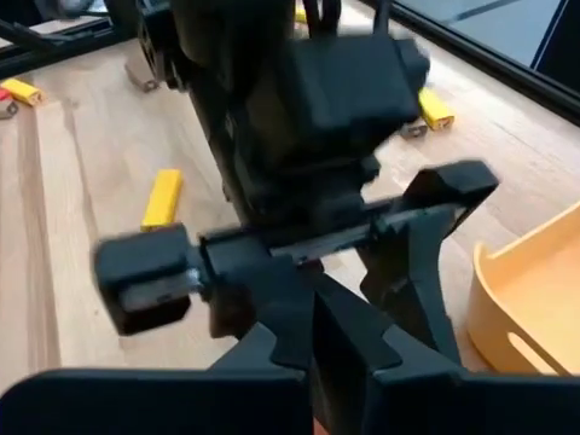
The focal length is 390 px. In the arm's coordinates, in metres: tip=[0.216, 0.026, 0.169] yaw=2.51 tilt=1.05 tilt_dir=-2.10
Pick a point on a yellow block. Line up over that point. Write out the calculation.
Yellow block: at (164, 197)
Going straight down, the gripper lands at: (342, 426)
Error right in the picture: about -0.149 m
Error up in the picture: about 0.202 m
Picture right, in the arm's axes = (cos(yaw), sin(yaw)) = (cos(2.51), sin(2.51)) = (-0.807, 0.590)
Picture up, in the arm's axes = (-sin(yaw), cos(yaw)) = (-0.590, -0.807)
Move = error right * picture right + error up * picture up = -0.149 * (-0.807, 0.590) + 0.202 * (-0.590, -0.807) = (0.001, -0.251) m
New position = tip + move = (0.216, 0.026) + (0.001, -0.251) = (0.217, -0.225) m
Distance to move = sqrt(0.001^2 + (-0.251)^2) = 0.251 m
Lined up already (within 0.02 m)? 0.251 >= 0.02, so no
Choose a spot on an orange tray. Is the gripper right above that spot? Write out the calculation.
Orange tray: at (564, 318)
Going straight down, the gripper lands at: (342, 426)
Error right in the picture: about 0.163 m
Error up in the picture: about 0.063 m
Picture right, in the arm's axes = (cos(yaw), sin(yaw)) = (cos(2.51), sin(2.51)) = (-0.807, 0.590)
Picture up, in the arm's axes = (-sin(yaw), cos(yaw)) = (-0.590, -0.807)
Move = error right * picture right + error up * picture up = 0.163 * (-0.807, 0.590) + 0.063 * (-0.590, -0.807) = (-0.169, 0.045) m
New position = tip + move = (0.216, 0.026) + (-0.169, 0.045) = (0.047, 0.071) m
Distance to move = sqrt((-0.169)^2 + 0.045^2) = 0.175 m
Lined up (within 0.02 m)? 0.175 >= 0.02, so no
